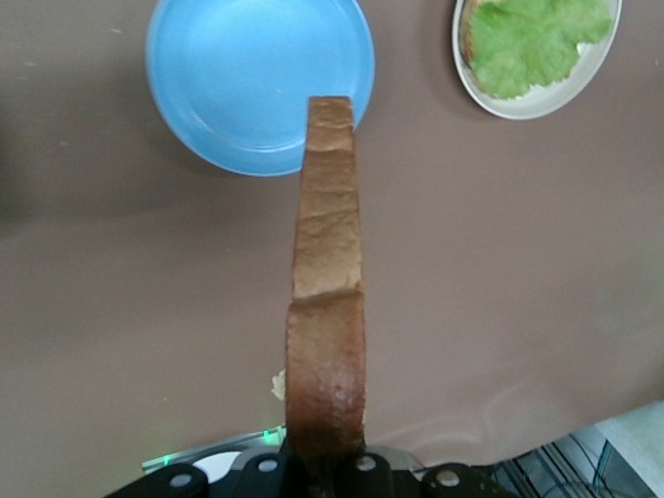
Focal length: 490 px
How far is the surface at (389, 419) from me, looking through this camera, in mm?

771

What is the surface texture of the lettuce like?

Ruffled and leafy

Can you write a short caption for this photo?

A robot gripper holds a slice of bread above a table with a blue plate and a white dish of lettuce-topped bread.

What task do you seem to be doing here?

Making a sandwich

